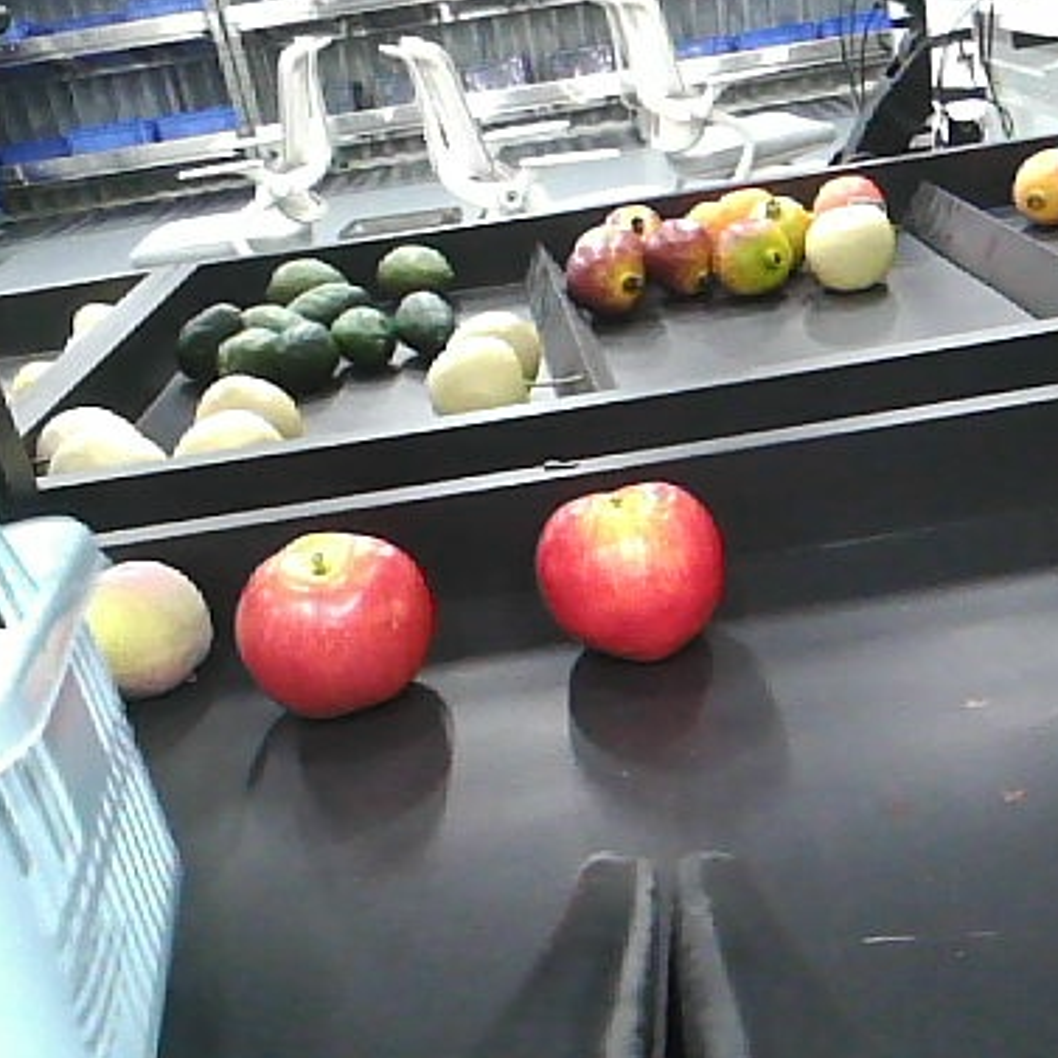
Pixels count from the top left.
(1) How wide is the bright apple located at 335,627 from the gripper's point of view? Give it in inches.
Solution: Something like 3.9 in.
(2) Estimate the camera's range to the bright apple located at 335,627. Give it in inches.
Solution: Approximately 27.2 in.
